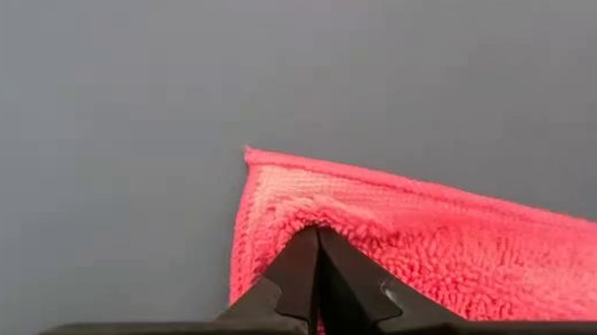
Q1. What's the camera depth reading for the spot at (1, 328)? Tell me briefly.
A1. Estimated at 77 mm.

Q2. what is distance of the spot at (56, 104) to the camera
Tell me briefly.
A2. 86 mm from the camera.

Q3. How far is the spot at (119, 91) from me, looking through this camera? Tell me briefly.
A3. I'd say 88 mm.

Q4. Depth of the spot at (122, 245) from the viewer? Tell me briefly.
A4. Looks like 83 mm.

